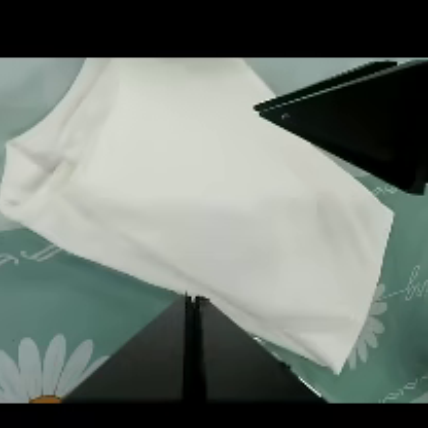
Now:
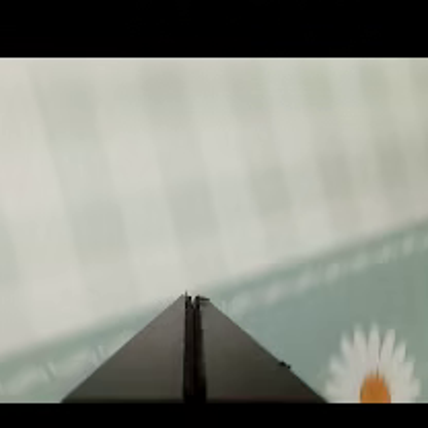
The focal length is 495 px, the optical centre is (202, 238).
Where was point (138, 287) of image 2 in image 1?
[162, 201]
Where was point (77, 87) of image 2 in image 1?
out of view
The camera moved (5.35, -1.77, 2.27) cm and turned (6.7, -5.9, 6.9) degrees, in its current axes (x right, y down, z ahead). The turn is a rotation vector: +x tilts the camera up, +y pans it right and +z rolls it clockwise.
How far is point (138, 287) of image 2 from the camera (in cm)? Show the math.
Same point in image 1: (162, 201)
Lens distortion: small
Corrected for the turn = (162, 201) rotated by (-6.7, 5.9, -6.9) degrees = (212, 261)
Shift in x = 212 - 138 = 74 px
Pixels from centre = 212 - 202 = 10 px
Depth = (focal length * move right - pixels from centre * move ahead) / shift = (495 * 5.35 - 10 * 2.27) / 74 = (2648.25 - 22.7) / 74 = 2625.55 / 74 = 35.5 cm
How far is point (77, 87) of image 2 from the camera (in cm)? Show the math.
Same point in image 1: out of view, so can't triangulate
Depth by eye ~ 34.0 cm
